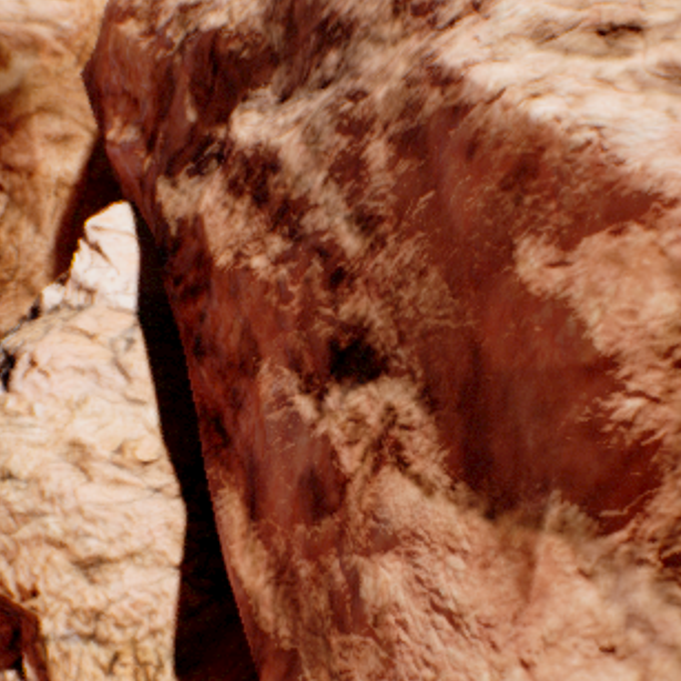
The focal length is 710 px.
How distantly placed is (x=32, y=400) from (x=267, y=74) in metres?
1.98

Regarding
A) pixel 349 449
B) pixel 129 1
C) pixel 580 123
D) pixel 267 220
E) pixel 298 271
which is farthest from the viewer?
pixel 129 1

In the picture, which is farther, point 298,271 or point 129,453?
point 129,453

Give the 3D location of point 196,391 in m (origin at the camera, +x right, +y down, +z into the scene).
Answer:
(-0.70, 0.27, 3.57)

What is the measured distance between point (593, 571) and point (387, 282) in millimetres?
1124

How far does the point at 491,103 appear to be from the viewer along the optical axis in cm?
200

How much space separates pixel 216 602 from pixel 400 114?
2336 mm

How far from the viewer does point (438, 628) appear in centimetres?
173

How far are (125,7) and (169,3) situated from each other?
0.49 m

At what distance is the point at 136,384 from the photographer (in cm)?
381

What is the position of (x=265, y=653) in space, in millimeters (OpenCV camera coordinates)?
(-257, 1093, 2383)

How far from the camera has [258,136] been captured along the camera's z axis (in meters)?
3.16

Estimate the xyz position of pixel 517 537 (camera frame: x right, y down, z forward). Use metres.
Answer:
(0.43, 0.48, 1.63)

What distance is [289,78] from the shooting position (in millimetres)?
3381

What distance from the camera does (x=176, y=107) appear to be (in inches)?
170

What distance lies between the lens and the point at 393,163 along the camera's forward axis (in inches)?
94.2

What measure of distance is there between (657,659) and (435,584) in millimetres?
585

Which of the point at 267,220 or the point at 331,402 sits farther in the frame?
the point at 267,220

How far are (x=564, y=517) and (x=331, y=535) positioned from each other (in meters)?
0.91

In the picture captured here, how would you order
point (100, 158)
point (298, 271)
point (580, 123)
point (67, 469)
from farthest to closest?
point (100, 158) > point (67, 469) > point (298, 271) > point (580, 123)

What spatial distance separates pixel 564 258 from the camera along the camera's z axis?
1676mm

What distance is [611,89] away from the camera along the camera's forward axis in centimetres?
178

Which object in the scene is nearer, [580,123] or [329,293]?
[580,123]
